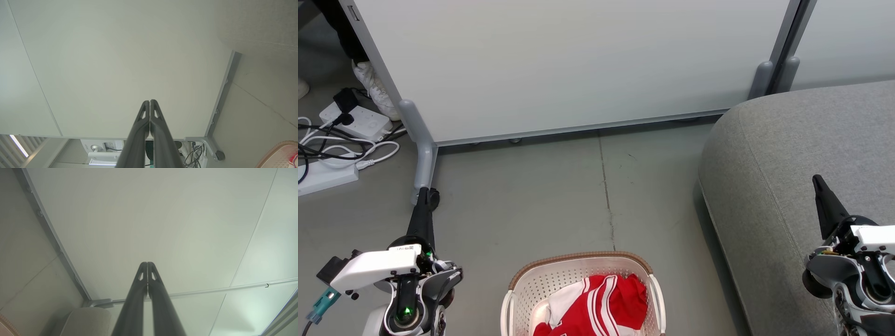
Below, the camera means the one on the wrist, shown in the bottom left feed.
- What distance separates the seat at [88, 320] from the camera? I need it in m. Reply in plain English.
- The distance between the lens and the seat at [88, 320] is 0.566 m.
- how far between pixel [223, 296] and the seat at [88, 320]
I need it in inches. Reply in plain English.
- The 3D distance between pixel [223, 296] and the seat at [88, 320] comes to 42.0 in.
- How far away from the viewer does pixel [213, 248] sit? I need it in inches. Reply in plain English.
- In this image, the depth of pixel [213, 248] is roughly 28.6 in.
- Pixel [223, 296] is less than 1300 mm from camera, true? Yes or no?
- Yes
